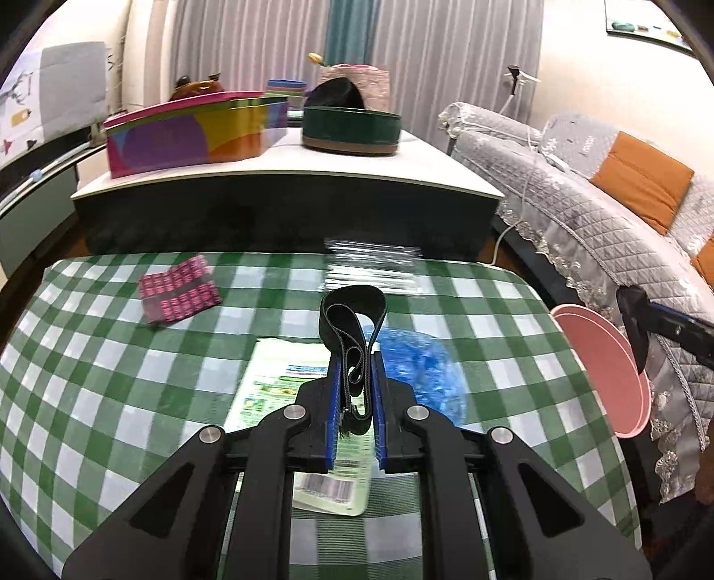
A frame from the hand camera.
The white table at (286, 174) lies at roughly 24.9 centimetres from the camera.
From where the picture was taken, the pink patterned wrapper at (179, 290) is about 21.9 centimetres away.
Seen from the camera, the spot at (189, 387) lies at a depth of 16.7 centimetres.
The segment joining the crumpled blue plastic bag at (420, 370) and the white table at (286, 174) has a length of 21.6 centimetres.
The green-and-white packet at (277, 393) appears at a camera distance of 17.5 centimetres.
